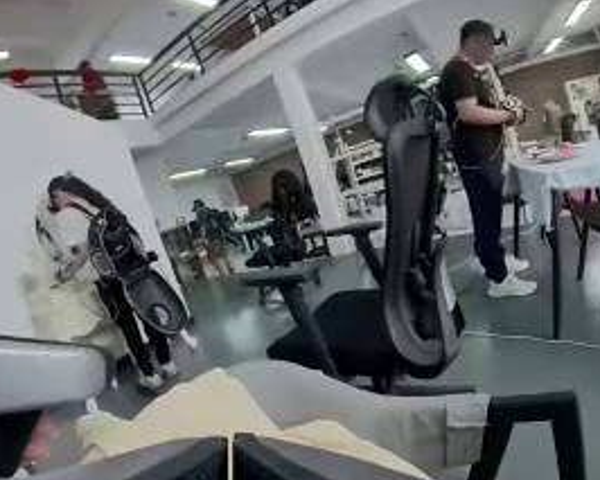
depth reading for the surface at (515, 357) (feet)	4.5
camera depth of the hall at (483, 138) (feet)	5.9
camera-to-surface at (122, 192) distance (feet)	9.2
proximity winner the surface at (201, 185) vs the surface at (506, 363)	surface at (506, 363)
estimated depth of the surface at (59, 125) (feet)	7.5
the surface at (28, 361) distance from lens (feet)	0.3
